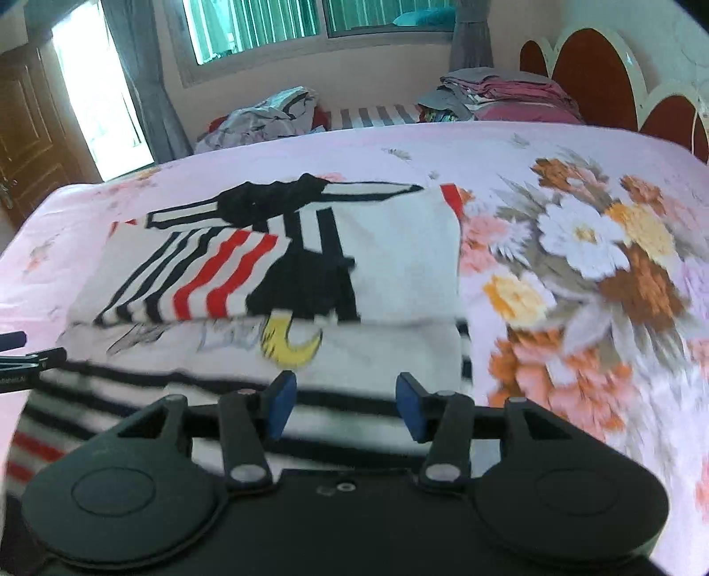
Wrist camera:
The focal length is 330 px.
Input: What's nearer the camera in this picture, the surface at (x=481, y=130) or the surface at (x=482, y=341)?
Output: The surface at (x=482, y=341), it seems.
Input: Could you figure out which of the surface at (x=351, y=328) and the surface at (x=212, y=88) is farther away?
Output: The more distant is the surface at (x=212, y=88).
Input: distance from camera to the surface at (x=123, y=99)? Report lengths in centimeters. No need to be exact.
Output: It's 254 centimetres away.
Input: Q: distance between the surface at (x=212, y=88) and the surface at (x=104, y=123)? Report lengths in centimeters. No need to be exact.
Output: My estimate is 254 centimetres.
